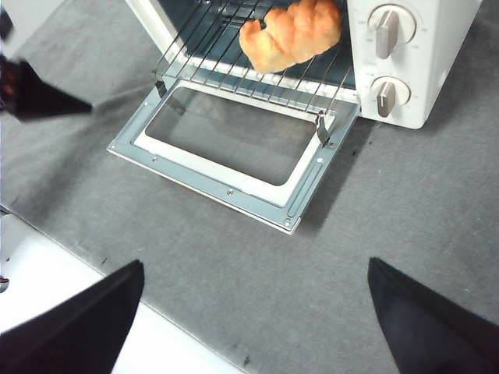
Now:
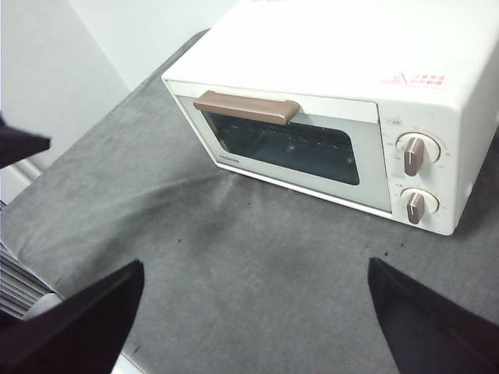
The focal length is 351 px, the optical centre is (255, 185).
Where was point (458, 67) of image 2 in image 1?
out of view
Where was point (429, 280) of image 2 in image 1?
[395, 175]
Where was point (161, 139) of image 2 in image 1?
[111, 44]
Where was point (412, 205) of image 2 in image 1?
[383, 95]
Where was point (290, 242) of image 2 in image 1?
[257, 148]
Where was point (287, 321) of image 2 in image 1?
[254, 224]
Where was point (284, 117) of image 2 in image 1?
out of view
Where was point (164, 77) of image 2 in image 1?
out of view
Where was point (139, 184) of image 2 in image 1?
[90, 95]
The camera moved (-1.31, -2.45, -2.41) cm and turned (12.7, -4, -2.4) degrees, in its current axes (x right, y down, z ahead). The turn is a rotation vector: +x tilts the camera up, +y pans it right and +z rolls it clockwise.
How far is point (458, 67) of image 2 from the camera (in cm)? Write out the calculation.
Match in image 1: out of view, so can't triangulate
Estimated depth ≈ 28.1 cm
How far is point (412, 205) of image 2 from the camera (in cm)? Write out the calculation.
Match in image 1: (383, 95)
Lens distortion: small
Corrected for the turn = (383, 95) rotated by (-12.7, 4, 2.4) degrees = (409, 179)
Disparity in y = 179 - 205 = -26 px
Pixels from centre = 179 - 185 = -6 px
Depth = (focal length × move down - pixels from centre × move ahead) / disparity = (351 × (-2.45) - (-6) × (-2.41)) / (-26) = (-859.95 - 14.46) / (-26) = -874.41 / (-26) = 33.6 cm
